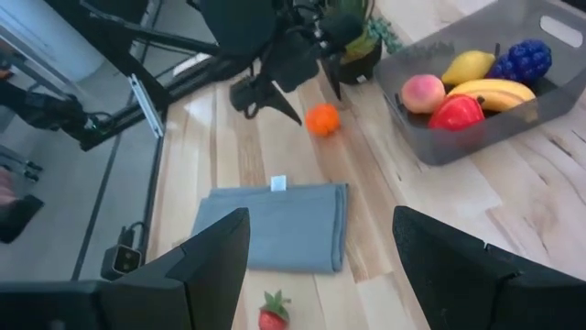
Prompt: Going by the photo, to move the red fruit near [459, 114] to where the cloth near [298, 214] is, would you go right or left? Return JSON.
Response: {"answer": "left"}

Prompt: Suppose the gripper slides to the right. Is it moving toward the banana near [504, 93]? Return JSON.
Response: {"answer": true}

Prompt: If the gripper stays where it is, which is farther from its fingertips, the strawberry near [279, 316] or the small potted spiky plant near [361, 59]? Return JSON.
Response: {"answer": "small potted spiky plant"}

Prompt: In the frame, which way do you look from the red fruit near [459, 114] to find the strawberry near [279, 316]: down or up? Return JSON.
Response: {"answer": "down"}

Prompt: With respect to the cloth near [298, 214], does the red fruit near [459, 114] appear down or up in the frame? Return JSON.
Response: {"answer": "up"}

